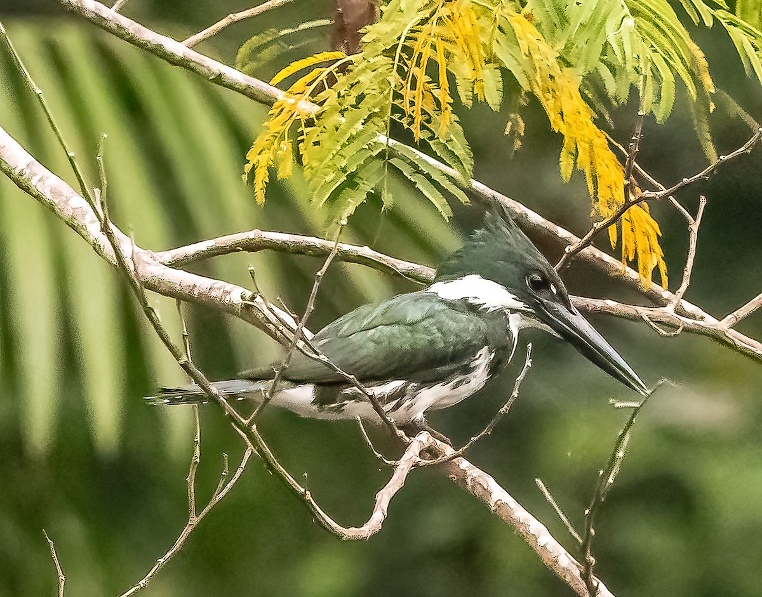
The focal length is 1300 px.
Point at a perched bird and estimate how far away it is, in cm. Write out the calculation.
Position in the image: (430, 337)
Opposite edges: (152, 401), (567, 295)
Span in the image = √((567 - 152)² + (401 - 295)²) = 428 px
True span ≈ 23.0 cm
Depth = focal length · true span / span in the image = 1300 · 23.0 / 428 = 69.9 cm
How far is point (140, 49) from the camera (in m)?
0.746
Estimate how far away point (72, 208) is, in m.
0.737
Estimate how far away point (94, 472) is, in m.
0.721
